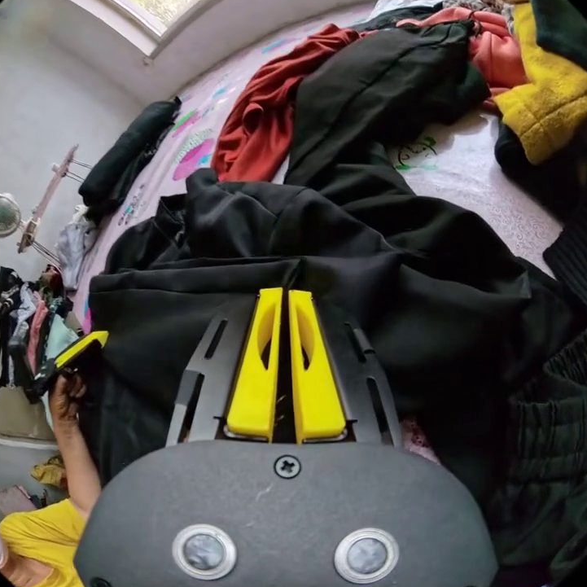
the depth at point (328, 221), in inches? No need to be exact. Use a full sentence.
Along the camera's viewing axis, point (328, 221) is 7 in out.
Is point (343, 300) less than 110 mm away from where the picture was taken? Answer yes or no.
No.
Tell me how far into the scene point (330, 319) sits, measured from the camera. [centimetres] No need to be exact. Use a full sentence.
The depth of point (330, 319) is 10 cm.
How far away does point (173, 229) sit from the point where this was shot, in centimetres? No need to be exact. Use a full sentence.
Point (173, 229) sits 39 cm from the camera.
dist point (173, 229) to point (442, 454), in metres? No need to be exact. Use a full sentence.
Going straight from point (173, 229) to point (442, 454) covers 0.49 m.
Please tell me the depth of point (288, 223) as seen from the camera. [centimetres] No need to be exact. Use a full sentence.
The range from the camera to point (288, 223) is 19 cm.
